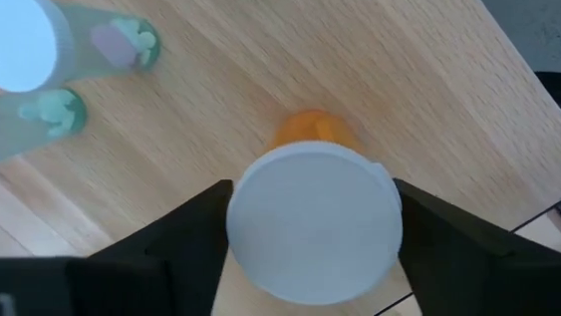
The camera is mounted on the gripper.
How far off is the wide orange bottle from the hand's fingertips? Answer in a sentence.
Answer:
The wide orange bottle is 0.026 metres away.
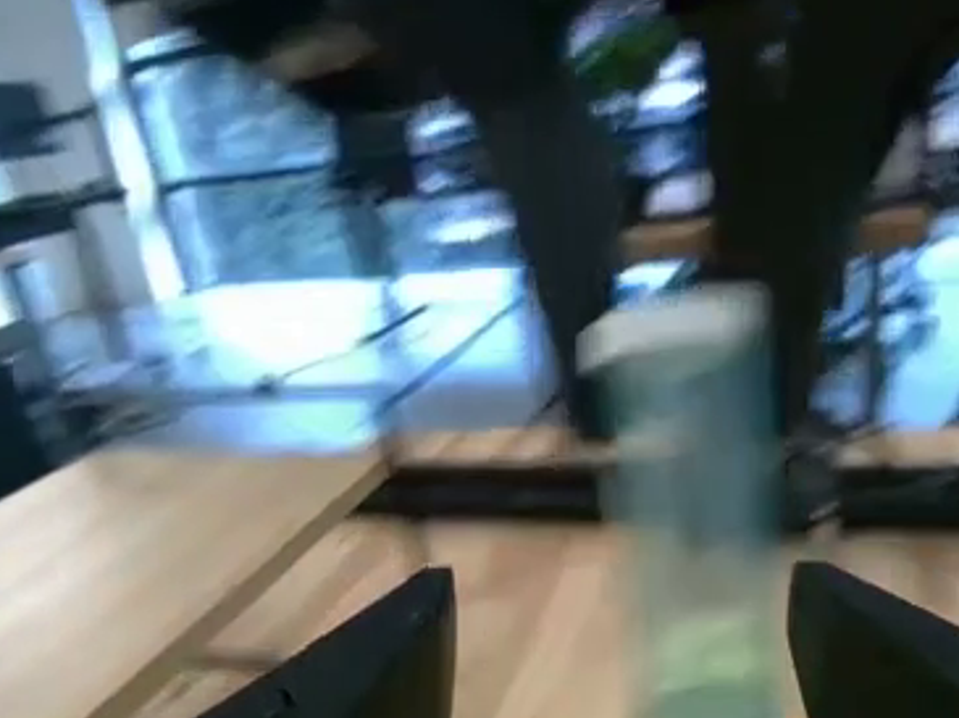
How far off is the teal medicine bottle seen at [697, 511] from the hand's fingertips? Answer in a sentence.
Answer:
The teal medicine bottle seen at [697, 511] is 0.023 metres away.
